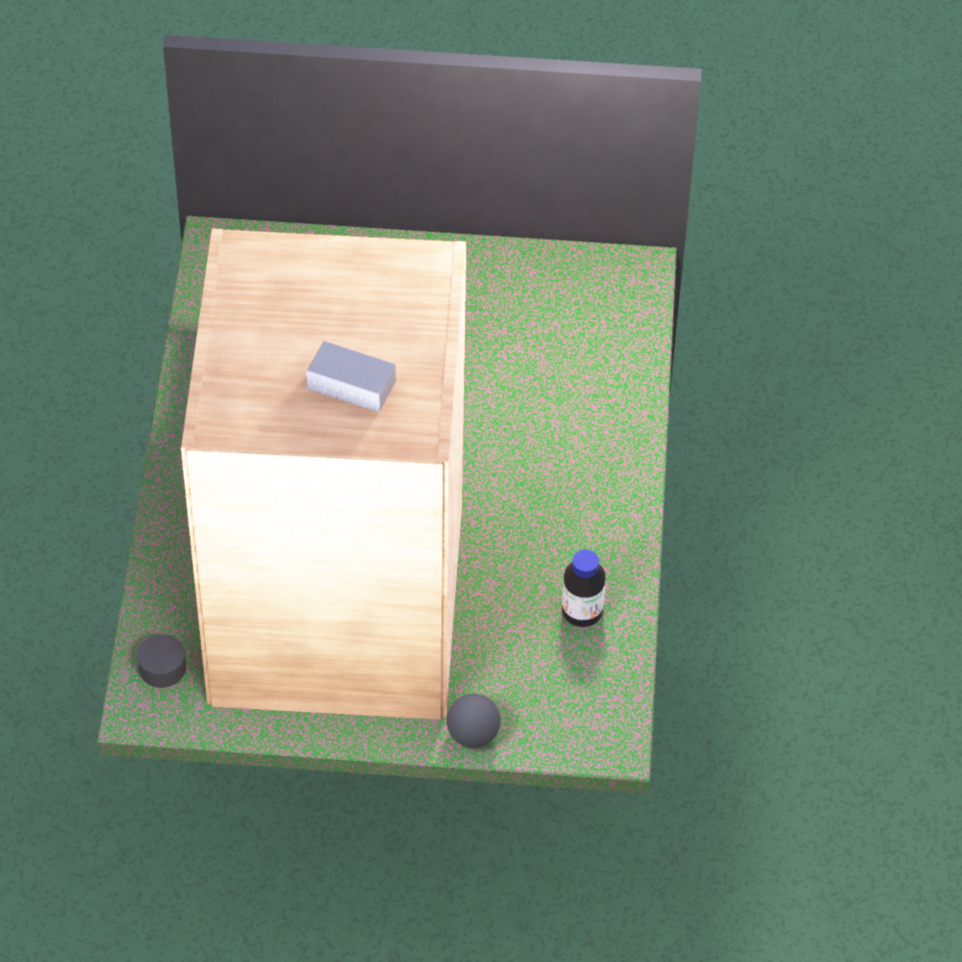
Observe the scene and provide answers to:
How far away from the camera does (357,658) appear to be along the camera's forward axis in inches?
139.22

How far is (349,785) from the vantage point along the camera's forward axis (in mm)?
4609

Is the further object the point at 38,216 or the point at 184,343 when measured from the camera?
the point at 38,216

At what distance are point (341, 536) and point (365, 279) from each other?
27.2cm

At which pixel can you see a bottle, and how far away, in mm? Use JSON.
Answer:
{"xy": [583, 590], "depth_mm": 3647}

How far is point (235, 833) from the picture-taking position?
456.0 cm

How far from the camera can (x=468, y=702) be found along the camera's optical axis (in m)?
3.570

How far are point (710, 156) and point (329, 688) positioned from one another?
1984mm

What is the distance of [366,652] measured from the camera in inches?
138.81

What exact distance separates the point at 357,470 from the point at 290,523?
0.400 ft

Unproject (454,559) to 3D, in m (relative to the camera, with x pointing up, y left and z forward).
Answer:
(-0.088, 0.030, 3.628)

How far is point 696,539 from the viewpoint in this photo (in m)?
4.873

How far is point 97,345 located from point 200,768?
2.623 feet

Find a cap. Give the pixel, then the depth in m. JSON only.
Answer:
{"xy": [162, 661], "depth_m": 3.634}

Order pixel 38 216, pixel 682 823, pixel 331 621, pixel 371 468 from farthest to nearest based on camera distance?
pixel 38 216 > pixel 682 823 > pixel 331 621 > pixel 371 468

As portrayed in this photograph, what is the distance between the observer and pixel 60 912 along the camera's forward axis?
4482mm

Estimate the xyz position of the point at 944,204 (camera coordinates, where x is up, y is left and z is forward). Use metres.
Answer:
(0.453, -0.759, 5.278)

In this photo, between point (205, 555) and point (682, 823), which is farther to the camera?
point (682, 823)

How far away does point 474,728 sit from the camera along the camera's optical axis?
11.686ft
